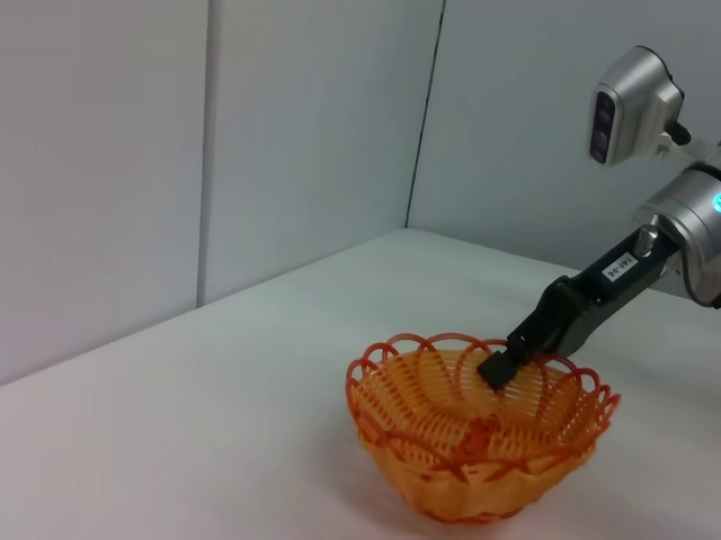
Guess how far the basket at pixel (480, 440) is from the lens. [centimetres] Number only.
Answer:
40.3
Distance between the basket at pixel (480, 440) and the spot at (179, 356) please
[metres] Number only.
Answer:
0.215
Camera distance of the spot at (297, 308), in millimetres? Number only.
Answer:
590
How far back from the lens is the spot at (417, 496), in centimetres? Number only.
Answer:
32.7
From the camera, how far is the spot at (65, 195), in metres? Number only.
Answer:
0.424
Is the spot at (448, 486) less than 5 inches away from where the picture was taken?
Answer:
No
